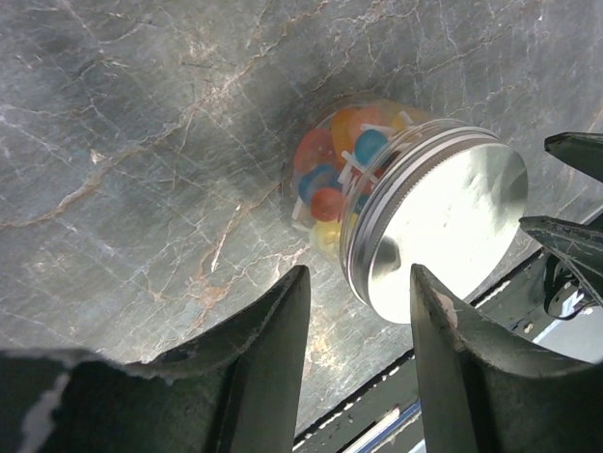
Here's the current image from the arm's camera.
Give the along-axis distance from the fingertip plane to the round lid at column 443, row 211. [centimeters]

1.7

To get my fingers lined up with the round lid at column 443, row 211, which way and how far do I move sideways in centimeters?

right 3.1

